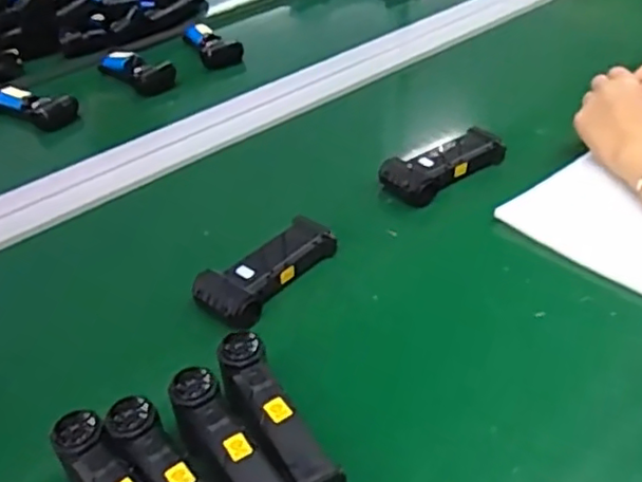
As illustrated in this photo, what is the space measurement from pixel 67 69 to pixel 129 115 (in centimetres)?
17.2

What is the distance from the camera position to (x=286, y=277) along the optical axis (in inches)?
27.75

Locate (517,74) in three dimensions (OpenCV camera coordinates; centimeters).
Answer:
(74.3, -62.8, 263.0)

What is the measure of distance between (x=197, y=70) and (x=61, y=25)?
0.935ft

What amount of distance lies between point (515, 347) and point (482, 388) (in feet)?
0.18

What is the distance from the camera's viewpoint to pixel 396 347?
24.17 inches

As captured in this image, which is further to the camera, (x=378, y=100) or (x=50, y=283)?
(x=378, y=100)

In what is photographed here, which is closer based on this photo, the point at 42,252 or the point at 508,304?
the point at 508,304

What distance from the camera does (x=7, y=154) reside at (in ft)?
3.44

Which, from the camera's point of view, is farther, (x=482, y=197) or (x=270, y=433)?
(x=482, y=197)

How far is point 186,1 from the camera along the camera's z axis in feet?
4.32

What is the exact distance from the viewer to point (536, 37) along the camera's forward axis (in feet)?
8.32

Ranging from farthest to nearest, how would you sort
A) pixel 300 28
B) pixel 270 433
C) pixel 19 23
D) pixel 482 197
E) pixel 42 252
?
1. pixel 300 28
2. pixel 19 23
3. pixel 42 252
4. pixel 482 197
5. pixel 270 433

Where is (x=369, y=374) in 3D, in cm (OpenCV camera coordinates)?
(4.0, 11.3, 58.1)

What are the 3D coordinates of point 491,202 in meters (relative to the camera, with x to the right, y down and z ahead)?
(0.194, -0.044, 0.793)

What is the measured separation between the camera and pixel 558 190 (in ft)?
2.47

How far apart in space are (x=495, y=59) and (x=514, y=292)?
2.05m

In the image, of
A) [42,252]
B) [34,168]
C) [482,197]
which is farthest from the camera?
[34,168]

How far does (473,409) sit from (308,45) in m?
1.17

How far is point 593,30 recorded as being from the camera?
103.08 inches

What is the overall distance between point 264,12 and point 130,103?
45.8cm

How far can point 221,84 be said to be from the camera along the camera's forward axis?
121.0 cm

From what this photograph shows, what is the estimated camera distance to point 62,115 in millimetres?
1061
